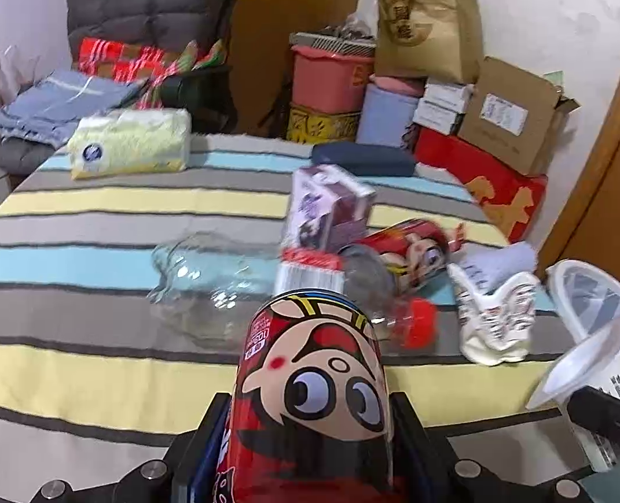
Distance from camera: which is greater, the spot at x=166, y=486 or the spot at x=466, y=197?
the spot at x=466, y=197
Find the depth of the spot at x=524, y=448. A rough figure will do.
approximately 16 cm
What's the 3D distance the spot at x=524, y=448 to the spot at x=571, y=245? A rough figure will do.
approximately 98 cm
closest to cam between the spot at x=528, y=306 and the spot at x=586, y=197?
the spot at x=528, y=306
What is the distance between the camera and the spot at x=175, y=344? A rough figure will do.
approximately 19 cm
